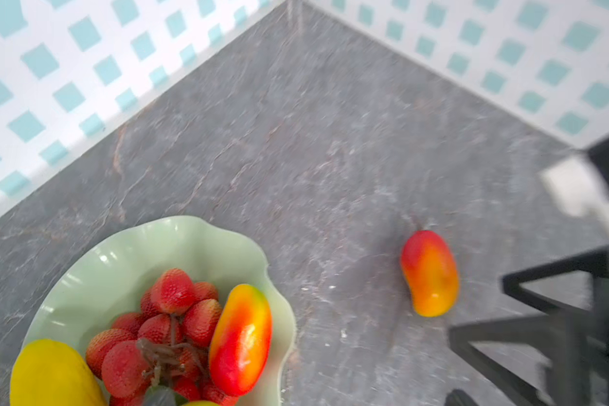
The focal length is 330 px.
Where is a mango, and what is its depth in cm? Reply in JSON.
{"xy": [240, 343], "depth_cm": 24.9}
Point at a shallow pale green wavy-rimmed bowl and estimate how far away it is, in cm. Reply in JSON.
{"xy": [101, 288], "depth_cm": 31.2}
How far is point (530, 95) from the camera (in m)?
0.462
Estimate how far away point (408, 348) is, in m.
0.329
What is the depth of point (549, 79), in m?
0.436
